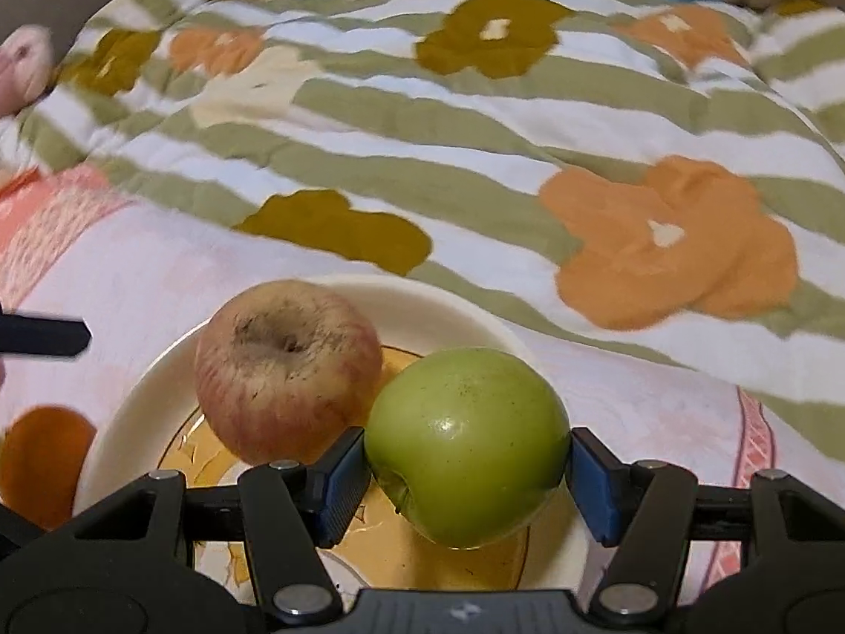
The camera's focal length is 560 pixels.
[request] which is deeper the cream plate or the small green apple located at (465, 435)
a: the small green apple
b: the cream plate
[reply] b
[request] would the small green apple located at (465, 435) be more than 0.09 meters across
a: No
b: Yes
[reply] a
